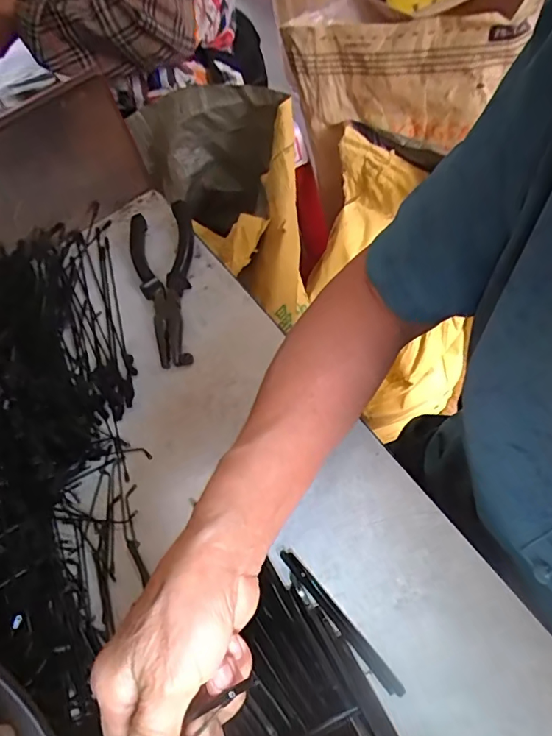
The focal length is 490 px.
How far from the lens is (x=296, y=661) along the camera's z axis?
260 mm

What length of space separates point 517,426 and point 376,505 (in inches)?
4.23

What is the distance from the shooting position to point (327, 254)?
34.70 inches

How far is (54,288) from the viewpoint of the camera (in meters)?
0.465

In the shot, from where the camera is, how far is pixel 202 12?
0.756m

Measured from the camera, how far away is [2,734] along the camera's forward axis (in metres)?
0.144

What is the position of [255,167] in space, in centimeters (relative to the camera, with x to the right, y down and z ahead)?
(-2.9, -28.4, 74.2)

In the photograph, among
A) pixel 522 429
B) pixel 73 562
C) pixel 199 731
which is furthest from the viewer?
pixel 73 562

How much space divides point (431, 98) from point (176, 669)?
34.49 inches

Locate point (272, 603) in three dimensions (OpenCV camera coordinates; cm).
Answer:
(-0.2, 14.4, 28.5)

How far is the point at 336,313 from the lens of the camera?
31.2 cm

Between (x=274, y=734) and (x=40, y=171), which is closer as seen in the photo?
(x=274, y=734)

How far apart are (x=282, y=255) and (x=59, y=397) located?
362 millimetres

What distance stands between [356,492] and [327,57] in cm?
80.9

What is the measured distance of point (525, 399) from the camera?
22.8 centimetres

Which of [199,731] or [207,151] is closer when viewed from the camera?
[199,731]

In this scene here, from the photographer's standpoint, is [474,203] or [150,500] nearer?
[474,203]

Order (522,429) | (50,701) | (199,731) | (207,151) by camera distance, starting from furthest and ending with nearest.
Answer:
(207,151) > (50,701) > (522,429) > (199,731)

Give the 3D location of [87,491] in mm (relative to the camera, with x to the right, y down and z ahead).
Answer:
(-140, 93, 361)

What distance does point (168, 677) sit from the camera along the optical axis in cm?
19.0

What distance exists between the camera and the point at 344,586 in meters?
0.285

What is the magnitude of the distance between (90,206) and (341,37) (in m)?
0.560

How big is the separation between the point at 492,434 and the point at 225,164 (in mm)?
608
